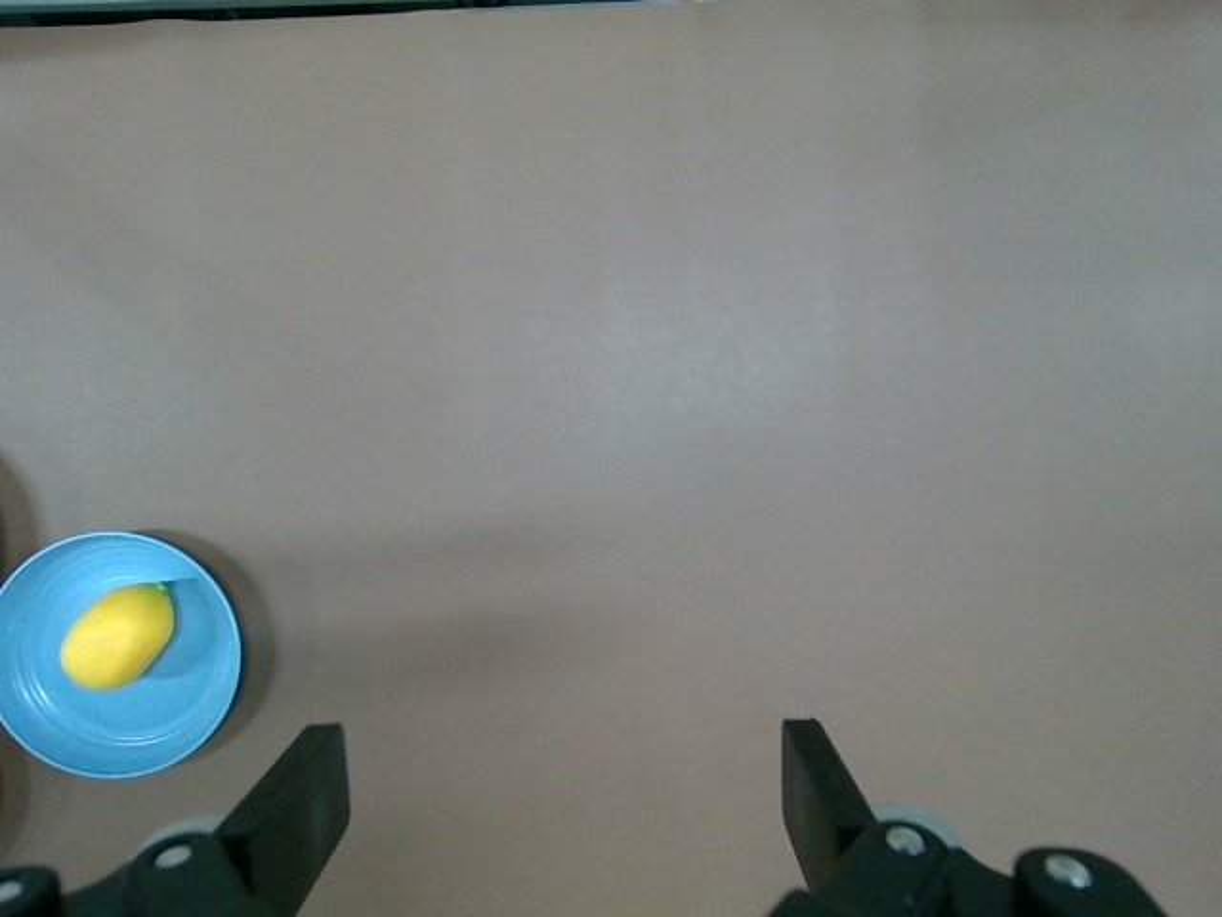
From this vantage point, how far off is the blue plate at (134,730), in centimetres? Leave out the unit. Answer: 61.0
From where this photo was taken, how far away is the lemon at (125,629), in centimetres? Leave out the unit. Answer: 55.6
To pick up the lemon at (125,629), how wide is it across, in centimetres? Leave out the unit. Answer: 6.2
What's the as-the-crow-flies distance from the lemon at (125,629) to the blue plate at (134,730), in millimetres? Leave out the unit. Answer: 114
